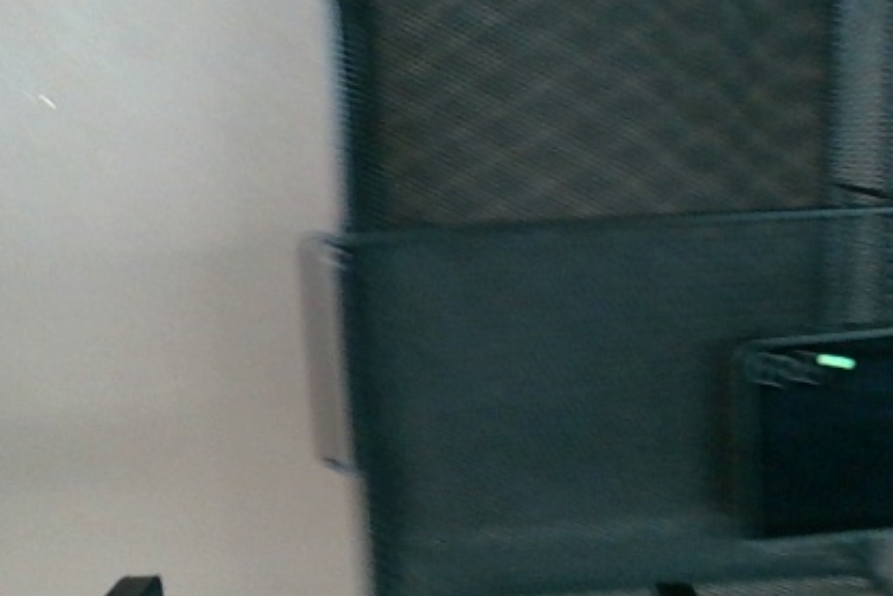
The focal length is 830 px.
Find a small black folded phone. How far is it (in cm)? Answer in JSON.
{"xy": [829, 430], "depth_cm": 31.4}
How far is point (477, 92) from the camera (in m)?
0.42
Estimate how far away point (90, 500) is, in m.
0.45
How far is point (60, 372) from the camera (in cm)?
43.8
